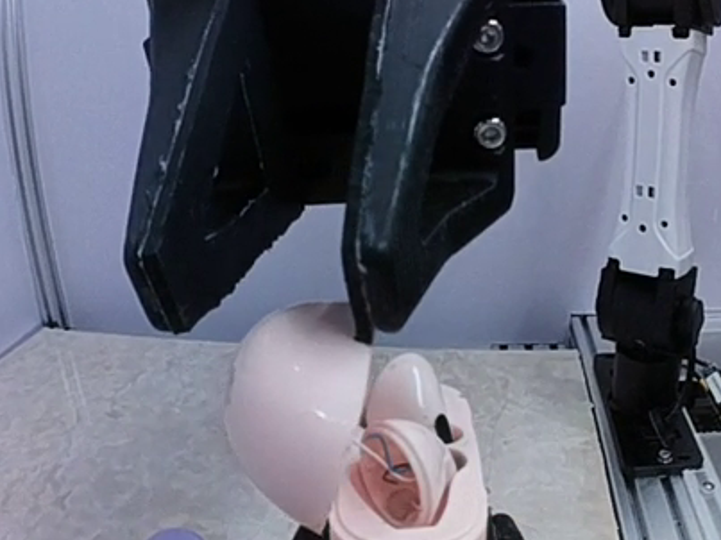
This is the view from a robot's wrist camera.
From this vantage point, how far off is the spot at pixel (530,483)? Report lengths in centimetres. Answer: 46.9 cm
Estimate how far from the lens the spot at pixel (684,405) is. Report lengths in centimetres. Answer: 52.0 cm
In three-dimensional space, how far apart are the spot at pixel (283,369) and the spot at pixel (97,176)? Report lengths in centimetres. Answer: 81.6 cm
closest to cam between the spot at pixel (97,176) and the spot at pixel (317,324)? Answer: The spot at pixel (317,324)
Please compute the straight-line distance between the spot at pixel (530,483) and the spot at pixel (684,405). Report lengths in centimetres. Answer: 17.5 cm
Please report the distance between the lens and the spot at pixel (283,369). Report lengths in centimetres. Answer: 8.6 cm
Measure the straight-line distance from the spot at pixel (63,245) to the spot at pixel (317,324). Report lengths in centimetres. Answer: 88.0 cm
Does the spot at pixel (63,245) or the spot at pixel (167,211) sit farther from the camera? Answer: The spot at pixel (63,245)
